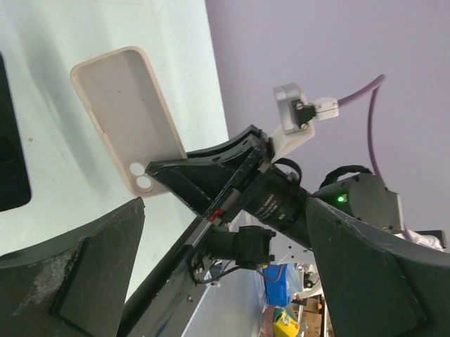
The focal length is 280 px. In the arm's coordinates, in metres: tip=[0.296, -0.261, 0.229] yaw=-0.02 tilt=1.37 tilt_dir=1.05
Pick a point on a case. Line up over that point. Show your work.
Case: at (123, 113)
Spot straight below the gripper: left of the picture
Gap right in the picture ≈ 0.064 m
Gap up in the picture ≈ 0.094 m
Picture right, in the arm's axes = (cos(yaw), sin(yaw)) = (cos(-0.02), sin(-0.02)) = (1.000, -0.020)
Picture up, in the arm's axes = (-sin(yaw), cos(yaw)) = (0.020, 1.000)
Move = gap right × picture right + gap up × picture up = 0.064 × (1.000, -0.020) + 0.094 × (0.020, 1.000) = (0.066, 0.093) m
Target = tip + move = (0.296, -0.261) + (0.066, 0.093) = (0.362, -0.168) m
Length of the move = √(0.066² + 0.093²) = 0.114 m
Already lined up (within 0.02 m)? 0.114 ≥ 0.02, so no
